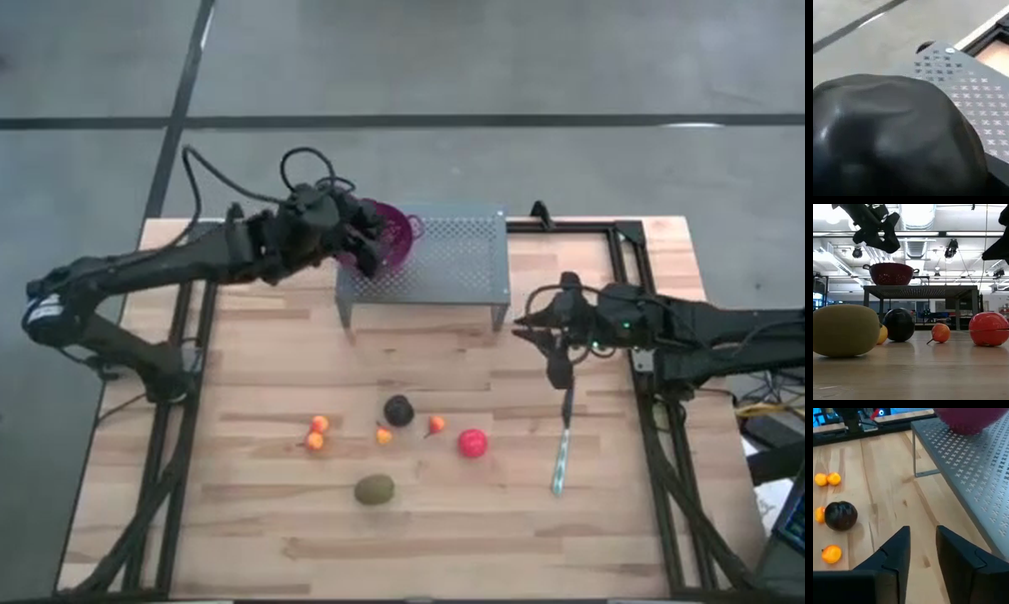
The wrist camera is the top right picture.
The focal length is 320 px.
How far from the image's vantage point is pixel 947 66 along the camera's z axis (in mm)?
367

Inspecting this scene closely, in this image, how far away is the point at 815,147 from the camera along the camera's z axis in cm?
7.4

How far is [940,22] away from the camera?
87.56 inches

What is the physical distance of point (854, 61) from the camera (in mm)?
1877

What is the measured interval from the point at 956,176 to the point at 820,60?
188.1 centimetres

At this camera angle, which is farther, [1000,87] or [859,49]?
[859,49]

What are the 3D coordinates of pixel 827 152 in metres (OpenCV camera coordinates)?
(-0.019, 0.013, 0.072)

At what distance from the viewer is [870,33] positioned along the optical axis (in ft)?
6.846

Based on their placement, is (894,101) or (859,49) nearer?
(894,101)

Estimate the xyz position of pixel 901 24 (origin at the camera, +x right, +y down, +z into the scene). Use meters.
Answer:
(-0.072, -0.492, 2.174)

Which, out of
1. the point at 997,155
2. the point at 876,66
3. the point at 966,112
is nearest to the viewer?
the point at 997,155

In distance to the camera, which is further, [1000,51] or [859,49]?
[859,49]

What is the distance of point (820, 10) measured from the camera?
7.329 feet

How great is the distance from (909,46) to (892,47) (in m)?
0.104

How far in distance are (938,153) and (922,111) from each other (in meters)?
0.012

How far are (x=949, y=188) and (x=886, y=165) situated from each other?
1.5cm

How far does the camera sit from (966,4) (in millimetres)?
2411

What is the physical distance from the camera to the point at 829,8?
225.2cm

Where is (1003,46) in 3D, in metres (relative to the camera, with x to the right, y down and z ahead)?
(0.166, -0.096, 0.641)

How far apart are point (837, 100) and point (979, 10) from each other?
2.417 m

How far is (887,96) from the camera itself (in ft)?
0.274

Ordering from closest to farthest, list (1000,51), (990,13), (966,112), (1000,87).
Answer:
1. (966,112)
2. (1000,87)
3. (1000,51)
4. (990,13)
